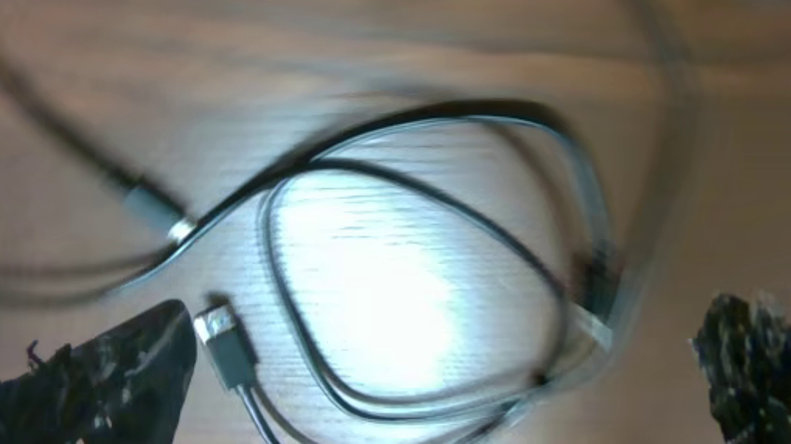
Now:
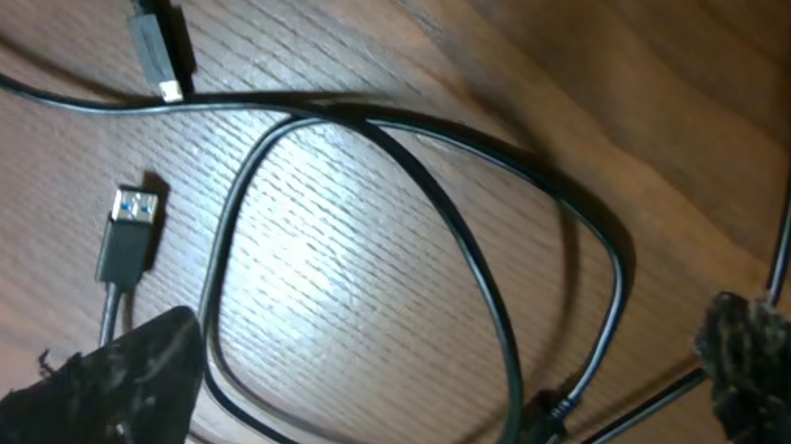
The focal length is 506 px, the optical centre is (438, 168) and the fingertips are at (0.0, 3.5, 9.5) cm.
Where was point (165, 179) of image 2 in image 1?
[221, 291]
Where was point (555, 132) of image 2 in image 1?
[445, 75]
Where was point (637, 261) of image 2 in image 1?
[566, 120]
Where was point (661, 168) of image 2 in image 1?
[537, 47]
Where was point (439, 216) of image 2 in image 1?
[406, 189]
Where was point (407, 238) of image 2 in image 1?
[403, 217]
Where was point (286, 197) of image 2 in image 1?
[307, 247]
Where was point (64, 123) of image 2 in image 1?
[133, 298]
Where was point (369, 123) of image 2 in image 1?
[322, 158]
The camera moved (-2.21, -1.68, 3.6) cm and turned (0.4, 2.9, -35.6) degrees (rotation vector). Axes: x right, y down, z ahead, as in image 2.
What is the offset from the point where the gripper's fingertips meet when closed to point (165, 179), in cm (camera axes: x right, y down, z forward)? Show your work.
Match in image 1: (221, 291)
Lens distortion: small
Corrected for the turn = (221, 291) rotated by (-0.4, -2.9, 35.6) degrees = (158, 136)
Parallax in y = 136 - 179 = -43 px
Pixels from centre = 136 - 168 = -32 px
Depth = (focal length · move down - pixels from centre · move ahead) / parallax = (506 · (-1.68) - (-32) · 3.6) / (-43) = (-850.08 - (-115.2)) / (-43) = -734.88 / (-43) = 17.1 cm
Right of the camera = (x - centre x) · depth / focal length = (165 - 438) · 17.1 / 506 = -9.2 cm
Down from the camera = (y - centre y) · depth / focal length = (179 - 168) · 17.1 / 506 = 0.4 cm
From the fingertips = (right, down, depth) - fingertips = (-9.2, 0.4, 17.1) - (0.0, 3.5, 9.5) = (-9.2, -3.1, 7.6) cm
Between the fingers? no
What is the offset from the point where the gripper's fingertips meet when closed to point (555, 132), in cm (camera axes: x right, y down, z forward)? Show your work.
Match in image 1: (445, 75)
Lens distortion: small
Corrected for the turn = (445, 75) rotated by (-0.4, -2.9, 35.6) degrees = (473, 92)
Parallax in x = 473 - 555 = -82 px
Pixels from centre = 473 - 438 = 35 px
Depth = (focal length · move right - pixels from centre · move ahead) / parallax = (506 · (-2.21) - 35 · 3.6) / (-82) = (-1118.26 - 126) / (-82) = -1244.26 / (-82) = 15.2 cm
Right of the camera = (x - centre x) · depth / focal length = (555 - 438) · 15.2 / 506 = 3.5 cm
Down from the camera = (y - centre y) · depth / focal length = (132 - 168) · 15.2 / 506 = -1.1 cm
From the fingertips = (right, down, depth) - fingertips = (3.5, -1.1, 15.2) - (0.0, 3.5, 9.5) = (3.5, -4.6, 5.7) cm
Between the fingers? no
